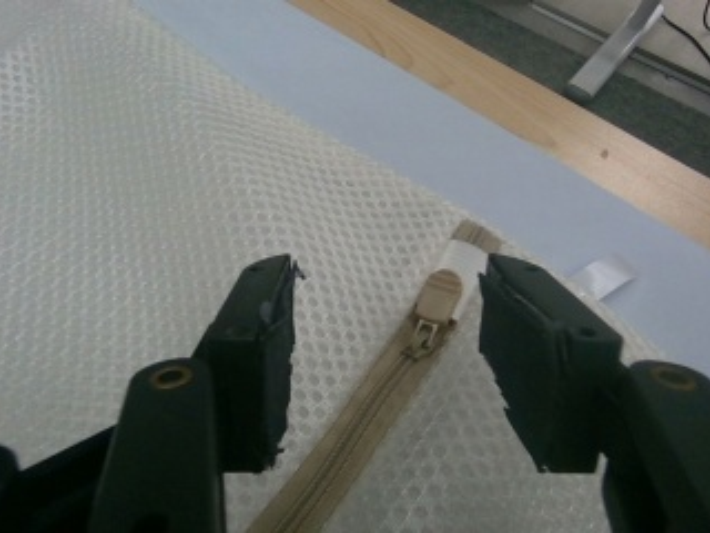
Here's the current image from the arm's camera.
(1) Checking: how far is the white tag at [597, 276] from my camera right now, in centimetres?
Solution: 15.6 cm
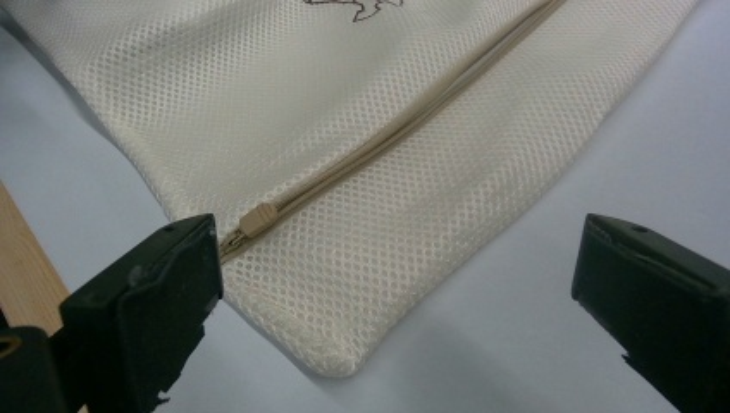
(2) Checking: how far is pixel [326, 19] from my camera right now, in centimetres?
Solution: 25.8 cm
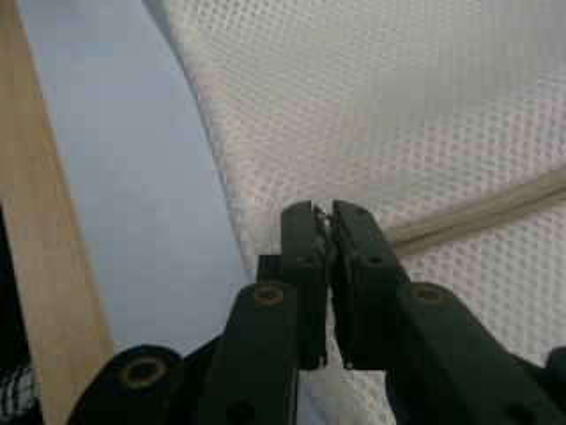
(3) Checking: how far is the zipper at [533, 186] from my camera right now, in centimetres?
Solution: 12.7 cm
